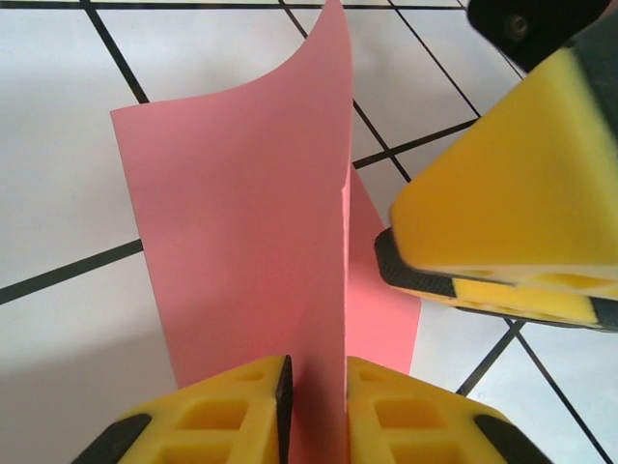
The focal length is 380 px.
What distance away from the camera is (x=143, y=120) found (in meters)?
0.135

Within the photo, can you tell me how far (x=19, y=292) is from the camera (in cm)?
9.7

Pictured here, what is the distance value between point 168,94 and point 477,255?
128mm

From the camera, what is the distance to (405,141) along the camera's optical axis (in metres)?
0.199

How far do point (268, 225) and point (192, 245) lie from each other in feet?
0.088

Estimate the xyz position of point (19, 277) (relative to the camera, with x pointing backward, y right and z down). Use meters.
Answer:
(-0.098, -0.075, 0.011)

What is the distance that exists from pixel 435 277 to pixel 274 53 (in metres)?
0.135

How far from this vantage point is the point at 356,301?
0.141 metres

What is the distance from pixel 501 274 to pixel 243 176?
0.314ft

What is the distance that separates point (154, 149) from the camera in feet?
0.432

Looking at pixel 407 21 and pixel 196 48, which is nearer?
pixel 196 48

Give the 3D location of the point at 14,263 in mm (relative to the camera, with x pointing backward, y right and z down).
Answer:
(-99, -77, 8)

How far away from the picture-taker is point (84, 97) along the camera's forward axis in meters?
0.129

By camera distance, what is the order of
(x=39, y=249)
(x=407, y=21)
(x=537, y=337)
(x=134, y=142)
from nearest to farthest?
1. (x=39, y=249)
2. (x=134, y=142)
3. (x=537, y=337)
4. (x=407, y=21)

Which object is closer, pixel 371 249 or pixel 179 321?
pixel 179 321

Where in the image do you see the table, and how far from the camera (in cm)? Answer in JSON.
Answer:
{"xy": [58, 193], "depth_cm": 11.2}

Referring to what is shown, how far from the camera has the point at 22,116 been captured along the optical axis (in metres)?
0.117

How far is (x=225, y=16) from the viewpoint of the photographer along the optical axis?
18.0cm
